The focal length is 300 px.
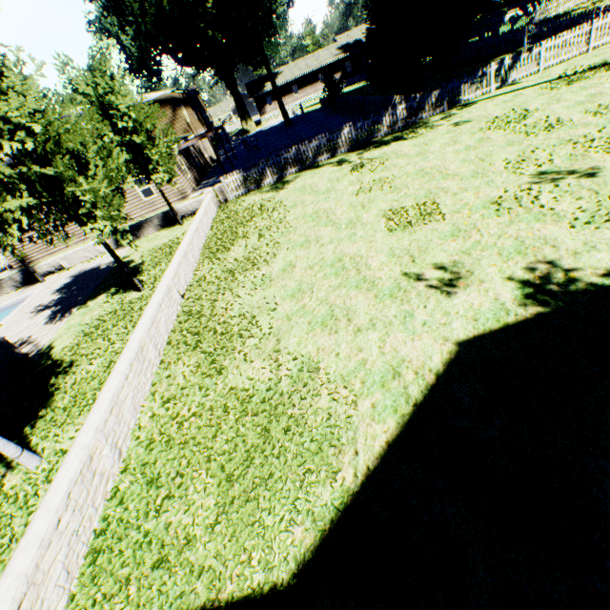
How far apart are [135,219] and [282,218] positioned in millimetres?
16574

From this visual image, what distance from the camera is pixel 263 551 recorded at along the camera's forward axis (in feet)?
11.3

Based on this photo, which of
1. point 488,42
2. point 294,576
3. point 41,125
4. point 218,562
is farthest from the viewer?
point 488,42

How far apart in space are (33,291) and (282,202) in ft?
48.3

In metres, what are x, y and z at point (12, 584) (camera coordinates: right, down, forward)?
(-3.20, 3.06, 3.34)

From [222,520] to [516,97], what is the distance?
62.5 ft

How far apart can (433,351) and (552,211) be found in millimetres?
4587

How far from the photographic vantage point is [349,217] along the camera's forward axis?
9906 mm

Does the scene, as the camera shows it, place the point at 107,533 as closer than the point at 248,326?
Yes

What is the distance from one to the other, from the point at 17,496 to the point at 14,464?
3.63 feet

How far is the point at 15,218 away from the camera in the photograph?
8.31 metres

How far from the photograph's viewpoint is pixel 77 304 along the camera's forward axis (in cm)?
1255

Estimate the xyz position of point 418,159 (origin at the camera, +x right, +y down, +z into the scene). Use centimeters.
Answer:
(446, -569, 1194)

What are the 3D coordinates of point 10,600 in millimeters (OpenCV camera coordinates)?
(-3122, 3142, 3238)

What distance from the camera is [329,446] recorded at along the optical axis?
413cm

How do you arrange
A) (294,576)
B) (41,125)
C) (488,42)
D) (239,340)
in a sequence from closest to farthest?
(294,576) < (239,340) < (41,125) < (488,42)

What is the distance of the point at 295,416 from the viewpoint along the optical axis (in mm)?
4676

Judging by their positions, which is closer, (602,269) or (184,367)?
(602,269)

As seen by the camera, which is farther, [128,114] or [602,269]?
[128,114]

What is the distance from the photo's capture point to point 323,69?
53.4 metres

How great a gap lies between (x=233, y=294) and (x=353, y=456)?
5750 millimetres

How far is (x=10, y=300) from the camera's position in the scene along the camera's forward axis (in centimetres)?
1694

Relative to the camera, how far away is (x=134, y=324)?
9141 mm
